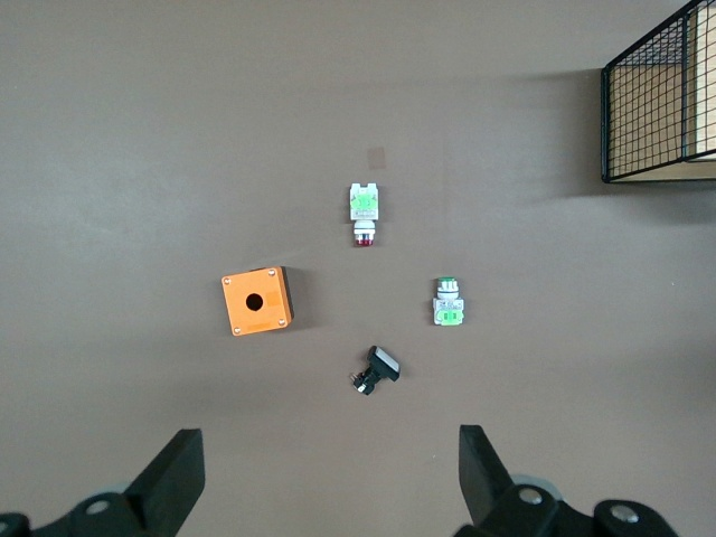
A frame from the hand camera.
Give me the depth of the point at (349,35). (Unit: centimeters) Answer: 58.7 centimeters
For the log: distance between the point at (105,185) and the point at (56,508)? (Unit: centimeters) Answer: 47.4 centimeters
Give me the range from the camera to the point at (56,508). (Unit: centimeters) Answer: 62.6 centimeters
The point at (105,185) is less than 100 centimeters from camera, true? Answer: yep
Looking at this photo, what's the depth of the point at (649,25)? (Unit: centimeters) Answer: 58.9 centimeters
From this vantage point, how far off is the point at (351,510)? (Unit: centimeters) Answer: 62.9 centimeters
